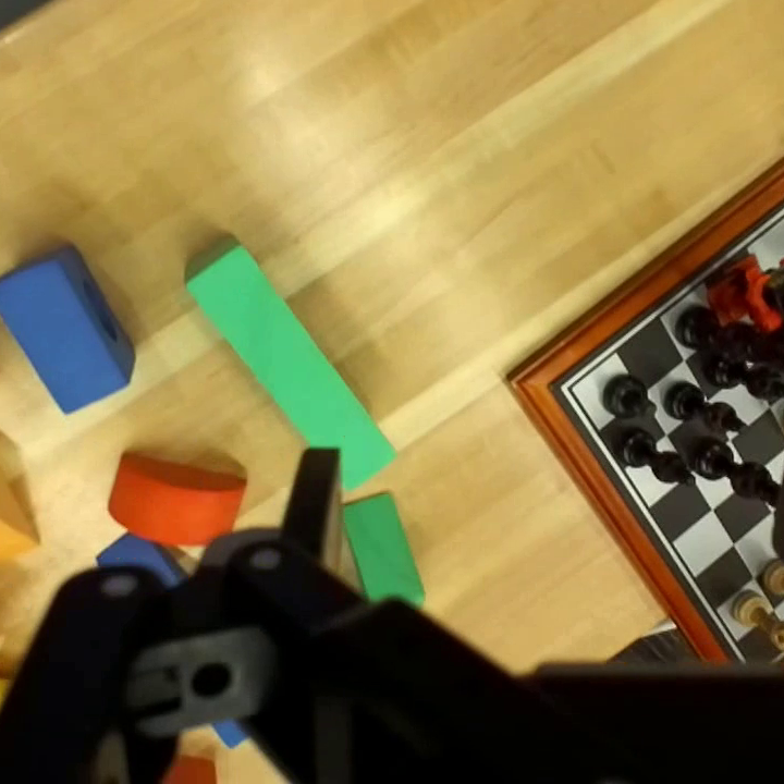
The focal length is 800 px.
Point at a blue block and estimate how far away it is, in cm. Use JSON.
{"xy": [49, 301], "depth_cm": 39.1}
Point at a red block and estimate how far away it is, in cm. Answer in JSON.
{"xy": [175, 502], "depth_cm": 47.0}
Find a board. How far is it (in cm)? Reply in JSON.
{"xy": [693, 531], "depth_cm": 60.9}
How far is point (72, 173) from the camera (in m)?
0.447
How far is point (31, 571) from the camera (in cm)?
49.8
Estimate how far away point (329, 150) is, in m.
0.482
